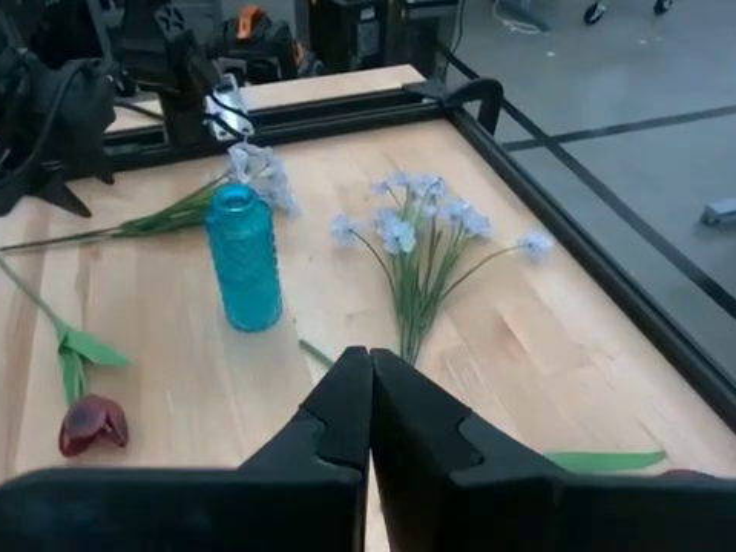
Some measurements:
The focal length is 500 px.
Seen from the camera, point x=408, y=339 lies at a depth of 0.4 meters.
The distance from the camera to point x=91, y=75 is 0.4 meters.
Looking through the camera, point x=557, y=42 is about 3.1 meters away.
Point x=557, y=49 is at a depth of 3.1 meters.
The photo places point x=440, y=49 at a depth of 2.3 meters.
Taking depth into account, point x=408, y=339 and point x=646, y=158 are 2.3 meters apart.
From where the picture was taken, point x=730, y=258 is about 1.9 meters away.
